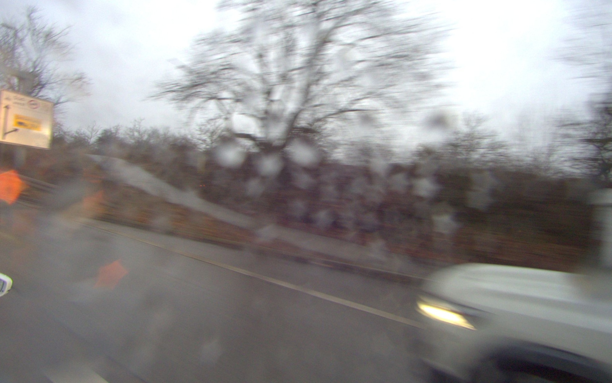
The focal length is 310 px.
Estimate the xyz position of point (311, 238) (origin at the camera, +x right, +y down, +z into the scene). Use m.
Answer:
(0.14, 1.25, 10.55)

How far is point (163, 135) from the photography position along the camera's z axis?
107ft

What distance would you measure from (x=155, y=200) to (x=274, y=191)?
15.9 ft

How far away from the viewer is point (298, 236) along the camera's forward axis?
1048 centimetres

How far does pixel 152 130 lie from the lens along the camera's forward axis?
32.9 metres

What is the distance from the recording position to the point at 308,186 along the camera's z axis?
1421cm

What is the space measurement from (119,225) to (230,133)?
283 inches

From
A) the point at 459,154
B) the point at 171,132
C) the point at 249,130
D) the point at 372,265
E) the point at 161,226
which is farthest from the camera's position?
the point at 171,132

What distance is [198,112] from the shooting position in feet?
56.0

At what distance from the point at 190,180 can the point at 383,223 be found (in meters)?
10.6

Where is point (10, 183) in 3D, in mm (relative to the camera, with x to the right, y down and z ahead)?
(-14131, -779, 14969)

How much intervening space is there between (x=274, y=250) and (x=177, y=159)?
1472 centimetres

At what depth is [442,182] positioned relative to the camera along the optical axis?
40.6ft

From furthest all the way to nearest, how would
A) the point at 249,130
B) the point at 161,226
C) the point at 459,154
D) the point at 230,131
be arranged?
the point at 249,130, the point at 230,131, the point at 459,154, the point at 161,226

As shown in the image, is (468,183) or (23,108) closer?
(468,183)

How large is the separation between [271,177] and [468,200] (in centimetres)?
794

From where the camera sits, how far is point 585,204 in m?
11.1

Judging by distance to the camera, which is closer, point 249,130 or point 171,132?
point 249,130

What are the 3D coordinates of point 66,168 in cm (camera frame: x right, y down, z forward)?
(-1205, -150, 1572)

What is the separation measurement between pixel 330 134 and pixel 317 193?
3.99 meters

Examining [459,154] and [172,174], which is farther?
[172,174]

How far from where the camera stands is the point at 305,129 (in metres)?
14.6

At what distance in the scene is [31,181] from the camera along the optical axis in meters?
13.7
